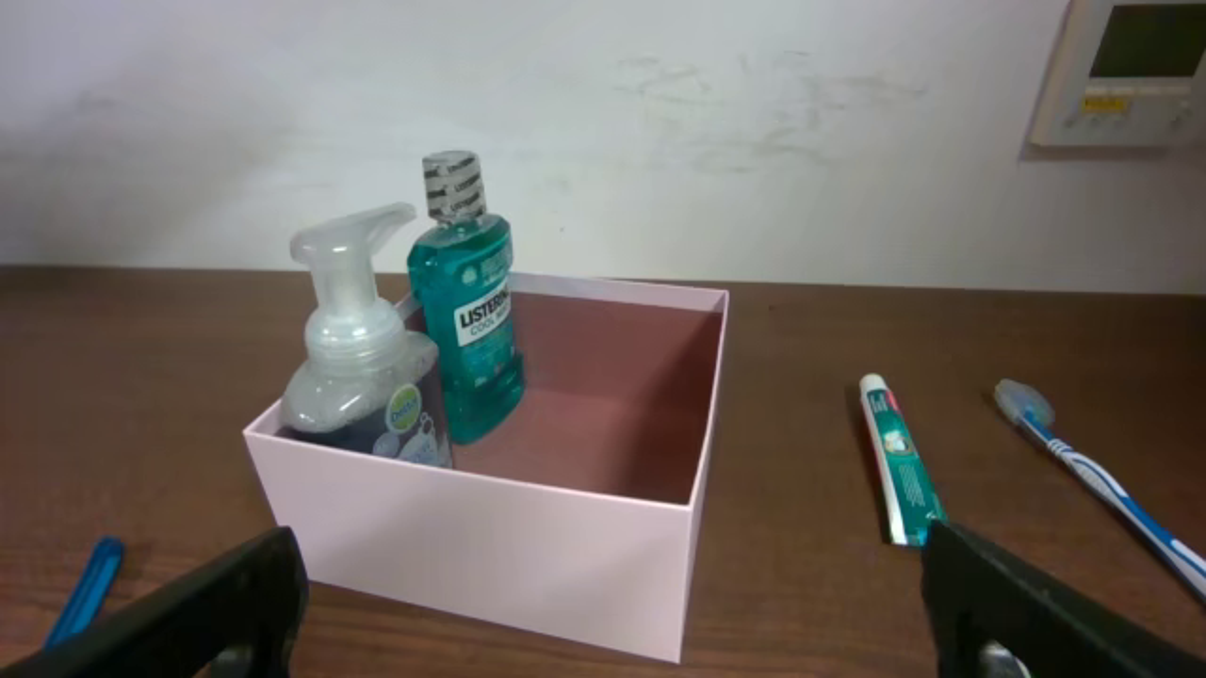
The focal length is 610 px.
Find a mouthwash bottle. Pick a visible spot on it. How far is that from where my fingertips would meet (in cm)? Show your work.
Where the fingertips would meet: pixel (596, 561), depth ≈ 9.5 cm
Mouthwash bottle: pixel (458, 262), depth ≈ 33.6 cm
Ahead = object depth - fingertip depth = 33.6 - 9.5 = 24.1 cm
Right of the fingertips ≈ -7.6 cm
Down from the fingertips ≈ -7.5 cm
Distance = √(ahead² + right² + down²) = √(24.1² + (-7.6)² + (-7.5)²) = 26.4 cm
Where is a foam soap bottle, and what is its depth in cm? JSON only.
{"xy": [362, 403], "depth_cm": 26.4}
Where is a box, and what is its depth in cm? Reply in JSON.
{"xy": [534, 539], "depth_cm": 24.2}
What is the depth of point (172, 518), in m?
0.339
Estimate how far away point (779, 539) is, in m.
0.322
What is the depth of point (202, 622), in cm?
7.2
